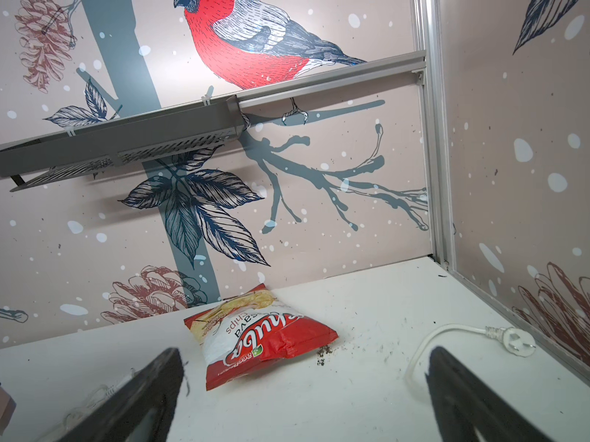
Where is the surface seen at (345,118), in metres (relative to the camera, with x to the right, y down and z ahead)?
(0.116, -0.218, 0.557)

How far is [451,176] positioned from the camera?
20.94 inches

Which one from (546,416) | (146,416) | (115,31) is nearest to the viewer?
(146,416)

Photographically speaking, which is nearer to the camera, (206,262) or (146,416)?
(146,416)

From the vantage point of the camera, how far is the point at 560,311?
337mm

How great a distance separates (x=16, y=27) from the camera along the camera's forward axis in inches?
20.51

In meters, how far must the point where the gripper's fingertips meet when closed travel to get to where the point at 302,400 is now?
0.29

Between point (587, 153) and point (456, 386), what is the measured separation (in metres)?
0.34

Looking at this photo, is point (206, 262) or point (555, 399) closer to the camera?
point (555, 399)

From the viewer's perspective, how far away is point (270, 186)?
59.7cm

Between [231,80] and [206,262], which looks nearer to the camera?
[231,80]

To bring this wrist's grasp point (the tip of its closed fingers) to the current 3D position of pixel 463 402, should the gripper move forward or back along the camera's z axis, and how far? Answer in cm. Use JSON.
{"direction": "back", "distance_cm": 2.5}

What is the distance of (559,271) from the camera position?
0.32 metres

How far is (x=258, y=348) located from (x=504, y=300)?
450mm

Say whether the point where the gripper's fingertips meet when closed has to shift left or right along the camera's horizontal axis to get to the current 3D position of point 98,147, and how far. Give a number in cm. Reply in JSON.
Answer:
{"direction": "left", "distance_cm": 31.8}

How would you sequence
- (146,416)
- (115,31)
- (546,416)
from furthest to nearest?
(115,31) > (546,416) > (146,416)

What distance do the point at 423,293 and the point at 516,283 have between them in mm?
146

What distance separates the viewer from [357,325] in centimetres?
42.9

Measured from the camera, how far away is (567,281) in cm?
31.5

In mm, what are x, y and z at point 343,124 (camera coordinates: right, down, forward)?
(112, -207, 559)

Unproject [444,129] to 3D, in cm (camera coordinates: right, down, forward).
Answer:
(32.0, -18.3, 51.6)

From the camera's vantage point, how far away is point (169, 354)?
0.09 meters

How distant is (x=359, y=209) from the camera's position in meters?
0.60

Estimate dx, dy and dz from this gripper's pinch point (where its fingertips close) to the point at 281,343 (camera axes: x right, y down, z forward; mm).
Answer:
(-21, 109, 252)

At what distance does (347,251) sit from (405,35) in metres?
0.47

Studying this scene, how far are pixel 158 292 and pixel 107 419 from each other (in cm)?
66.7

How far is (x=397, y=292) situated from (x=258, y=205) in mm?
357
